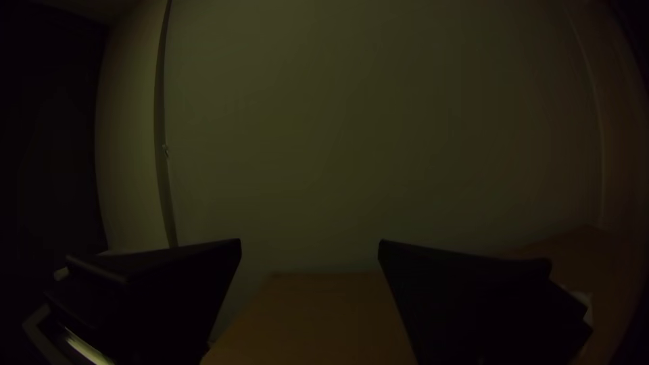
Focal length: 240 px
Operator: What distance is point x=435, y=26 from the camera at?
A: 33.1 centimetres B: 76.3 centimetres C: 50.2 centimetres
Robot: C
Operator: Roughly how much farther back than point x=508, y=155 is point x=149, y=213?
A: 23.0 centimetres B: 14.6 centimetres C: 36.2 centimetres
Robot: A
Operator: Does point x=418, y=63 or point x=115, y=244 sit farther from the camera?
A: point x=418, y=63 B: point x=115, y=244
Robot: B
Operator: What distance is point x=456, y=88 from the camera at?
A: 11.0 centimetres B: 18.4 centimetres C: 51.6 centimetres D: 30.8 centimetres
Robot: C
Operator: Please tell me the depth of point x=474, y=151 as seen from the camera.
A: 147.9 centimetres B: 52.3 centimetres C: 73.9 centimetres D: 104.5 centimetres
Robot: B
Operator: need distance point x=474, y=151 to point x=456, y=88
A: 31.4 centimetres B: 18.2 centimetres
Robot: B
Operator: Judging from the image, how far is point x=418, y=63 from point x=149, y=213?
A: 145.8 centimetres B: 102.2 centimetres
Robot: B
